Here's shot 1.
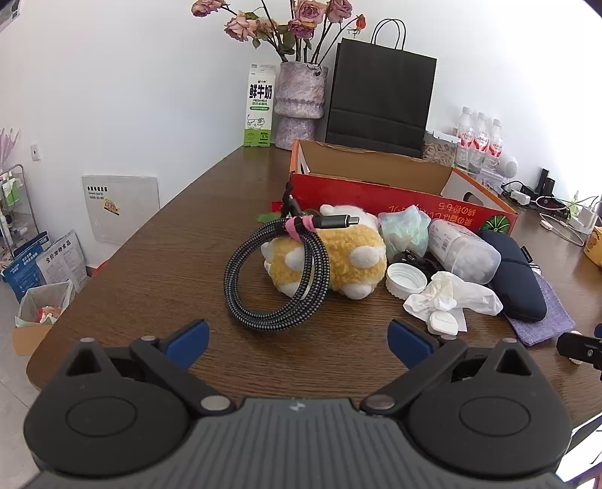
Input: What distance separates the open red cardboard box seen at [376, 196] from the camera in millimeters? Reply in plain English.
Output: Roughly 301 mm.
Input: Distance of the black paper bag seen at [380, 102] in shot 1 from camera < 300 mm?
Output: no
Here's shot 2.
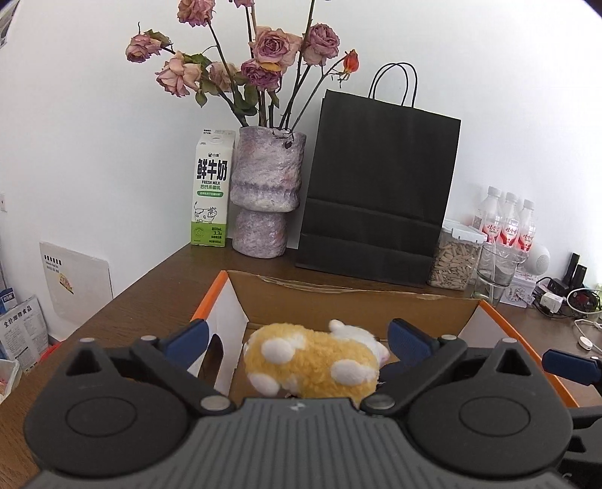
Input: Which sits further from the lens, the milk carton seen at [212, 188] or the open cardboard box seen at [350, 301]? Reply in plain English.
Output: It would be the milk carton.
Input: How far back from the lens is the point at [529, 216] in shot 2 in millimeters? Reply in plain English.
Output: It's about 502 mm away.
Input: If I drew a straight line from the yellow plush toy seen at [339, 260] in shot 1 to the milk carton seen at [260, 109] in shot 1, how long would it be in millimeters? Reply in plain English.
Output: About 599 mm, straight-line.
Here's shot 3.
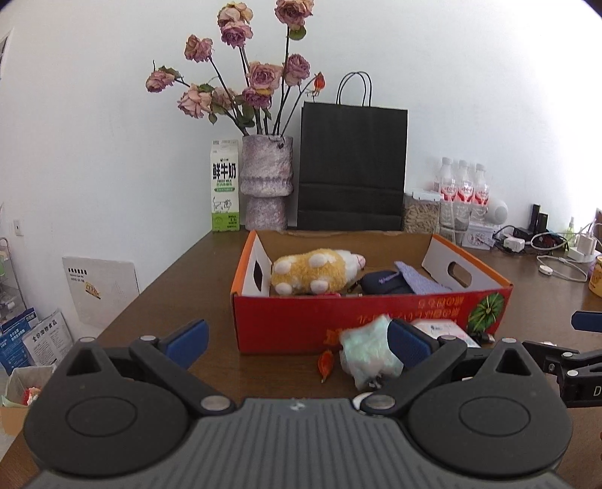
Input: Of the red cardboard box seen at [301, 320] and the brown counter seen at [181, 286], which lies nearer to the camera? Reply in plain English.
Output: The red cardboard box is closer to the camera.
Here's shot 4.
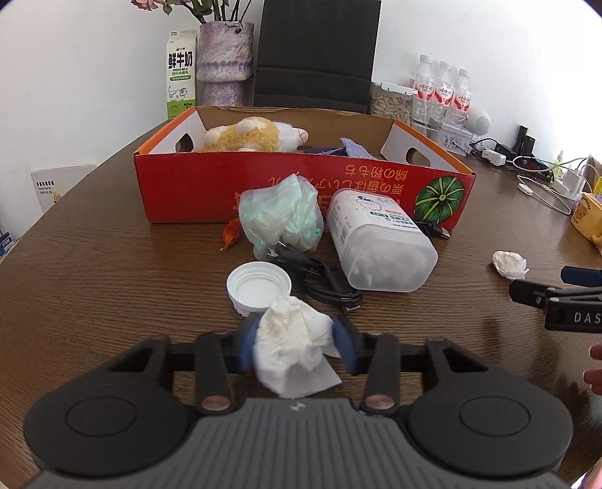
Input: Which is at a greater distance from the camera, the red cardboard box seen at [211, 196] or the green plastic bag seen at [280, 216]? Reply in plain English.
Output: That's the red cardboard box.
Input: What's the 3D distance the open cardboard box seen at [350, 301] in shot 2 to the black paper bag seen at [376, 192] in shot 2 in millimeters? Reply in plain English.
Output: I get 238 mm.
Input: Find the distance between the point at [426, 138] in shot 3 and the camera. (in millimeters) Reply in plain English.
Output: About 684 mm from the camera.
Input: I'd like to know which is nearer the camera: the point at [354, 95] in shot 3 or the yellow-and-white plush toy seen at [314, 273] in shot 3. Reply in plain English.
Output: Closer: the yellow-and-white plush toy seen at [314, 273] in shot 3
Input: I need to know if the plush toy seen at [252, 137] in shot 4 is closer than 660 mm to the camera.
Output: yes
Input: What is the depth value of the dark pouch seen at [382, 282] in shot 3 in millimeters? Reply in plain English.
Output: It's 365 mm away.
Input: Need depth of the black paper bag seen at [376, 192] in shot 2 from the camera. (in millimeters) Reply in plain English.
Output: I'd estimate 465 mm.
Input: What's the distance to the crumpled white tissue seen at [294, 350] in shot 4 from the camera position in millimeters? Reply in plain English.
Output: Approximately 125 mm.
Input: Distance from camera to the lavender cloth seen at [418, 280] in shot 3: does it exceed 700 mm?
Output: no
